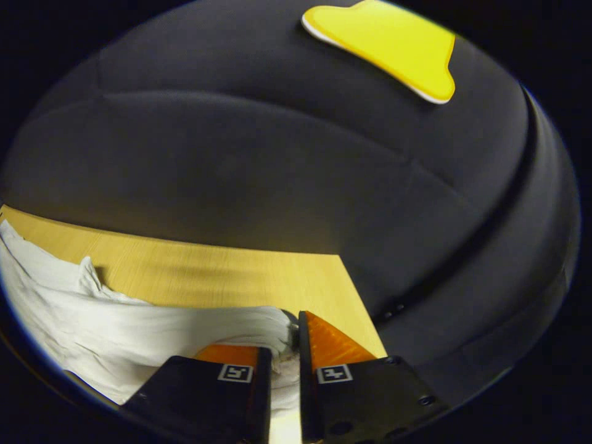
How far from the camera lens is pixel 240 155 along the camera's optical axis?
9.18 inches

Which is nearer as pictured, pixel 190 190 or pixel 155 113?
pixel 155 113

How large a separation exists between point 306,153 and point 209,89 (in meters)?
0.157

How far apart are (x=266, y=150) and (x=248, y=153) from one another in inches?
0.88

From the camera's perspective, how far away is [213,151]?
222mm

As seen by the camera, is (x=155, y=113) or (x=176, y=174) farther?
(x=176, y=174)

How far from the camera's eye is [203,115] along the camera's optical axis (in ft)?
0.601

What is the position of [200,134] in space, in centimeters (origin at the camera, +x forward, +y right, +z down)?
(20.1, -11.7, -12.4)

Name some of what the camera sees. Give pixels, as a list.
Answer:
- trousers (94, 333)
- bench (236, 277)

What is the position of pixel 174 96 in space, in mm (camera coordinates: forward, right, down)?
(155, -142, -173)

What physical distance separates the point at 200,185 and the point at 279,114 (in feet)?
0.504

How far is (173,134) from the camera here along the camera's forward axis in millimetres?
190

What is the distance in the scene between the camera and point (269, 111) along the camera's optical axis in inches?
7.74

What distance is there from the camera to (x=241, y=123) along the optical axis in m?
0.203

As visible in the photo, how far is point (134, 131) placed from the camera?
168mm

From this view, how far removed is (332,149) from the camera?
0.245 m

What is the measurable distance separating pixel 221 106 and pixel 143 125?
0.112m
